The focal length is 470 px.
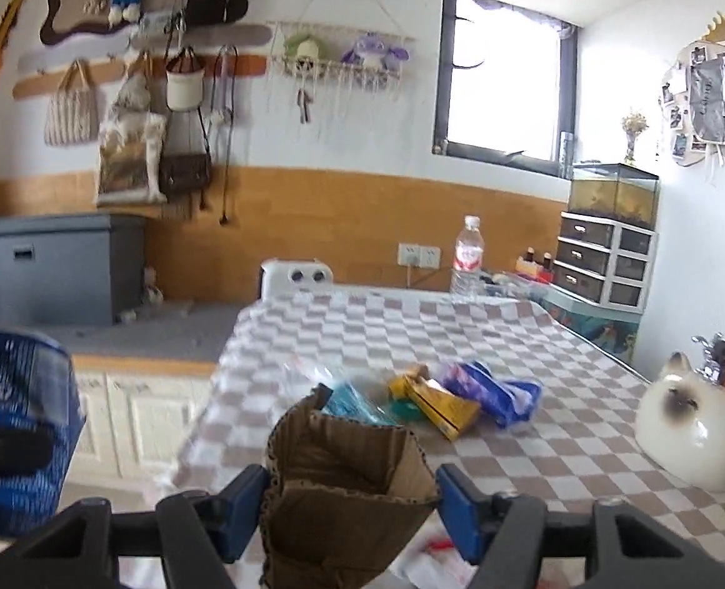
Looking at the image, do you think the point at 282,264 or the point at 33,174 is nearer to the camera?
the point at 282,264

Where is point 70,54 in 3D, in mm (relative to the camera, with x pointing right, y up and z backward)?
(-1221, 1084, -1512)

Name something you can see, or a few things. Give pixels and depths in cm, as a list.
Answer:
- checked-cloth table (470, 326): 92.7 cm
- cat-shaped ceramic jar (692, 426): 39.0 cm

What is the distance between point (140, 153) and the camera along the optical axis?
61.33 inches

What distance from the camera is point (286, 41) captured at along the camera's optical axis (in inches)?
63.12

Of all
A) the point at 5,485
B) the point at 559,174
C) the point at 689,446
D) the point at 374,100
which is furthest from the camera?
the point at 559,174

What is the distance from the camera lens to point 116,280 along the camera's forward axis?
1.430 m

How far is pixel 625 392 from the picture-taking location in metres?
0.635

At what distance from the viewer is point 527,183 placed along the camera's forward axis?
1.856 m

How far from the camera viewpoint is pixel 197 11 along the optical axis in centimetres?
148.8

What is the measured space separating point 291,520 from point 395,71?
180.1cm

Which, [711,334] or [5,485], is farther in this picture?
[711,334]

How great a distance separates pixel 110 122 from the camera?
59.59 inches

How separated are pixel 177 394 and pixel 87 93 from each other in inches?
51.50

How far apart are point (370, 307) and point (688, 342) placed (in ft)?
3.308

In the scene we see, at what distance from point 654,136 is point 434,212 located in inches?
36.11

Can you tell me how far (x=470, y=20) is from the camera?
1.758 m

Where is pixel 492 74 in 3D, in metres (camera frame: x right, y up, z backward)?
(0.562, 0.977, -1.827)
